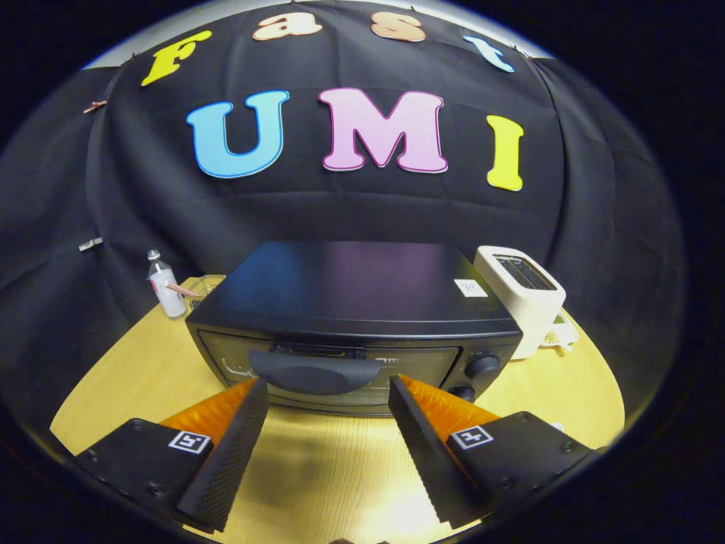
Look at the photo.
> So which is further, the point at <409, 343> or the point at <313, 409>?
the point at <313, 409>
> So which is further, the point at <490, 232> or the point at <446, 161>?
the point at <490, 232>
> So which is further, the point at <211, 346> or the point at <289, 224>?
the point at <289, 224>
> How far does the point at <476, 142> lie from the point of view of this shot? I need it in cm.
about 66.3cm
